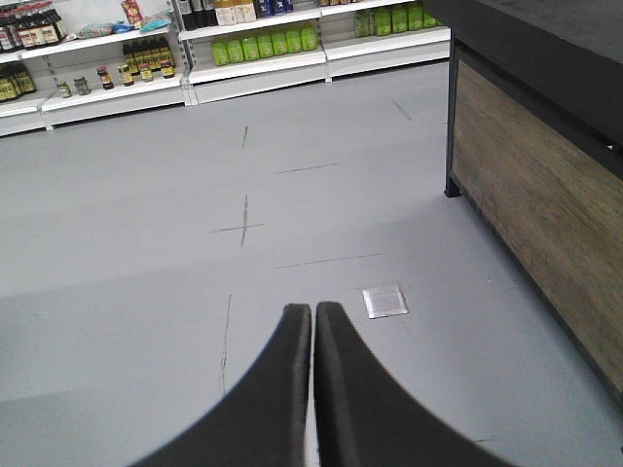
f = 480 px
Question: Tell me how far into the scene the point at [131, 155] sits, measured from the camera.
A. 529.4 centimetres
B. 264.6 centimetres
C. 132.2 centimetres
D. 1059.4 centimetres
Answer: B.

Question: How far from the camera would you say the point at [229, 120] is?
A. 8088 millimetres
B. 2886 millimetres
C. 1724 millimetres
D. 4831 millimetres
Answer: B.

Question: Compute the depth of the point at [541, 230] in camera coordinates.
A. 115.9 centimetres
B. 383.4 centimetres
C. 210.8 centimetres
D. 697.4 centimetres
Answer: A.

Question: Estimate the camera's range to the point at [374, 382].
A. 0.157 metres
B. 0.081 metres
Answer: B.

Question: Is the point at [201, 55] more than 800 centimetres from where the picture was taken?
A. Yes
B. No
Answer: B.

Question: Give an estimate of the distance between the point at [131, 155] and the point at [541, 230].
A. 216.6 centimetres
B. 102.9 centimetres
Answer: A.

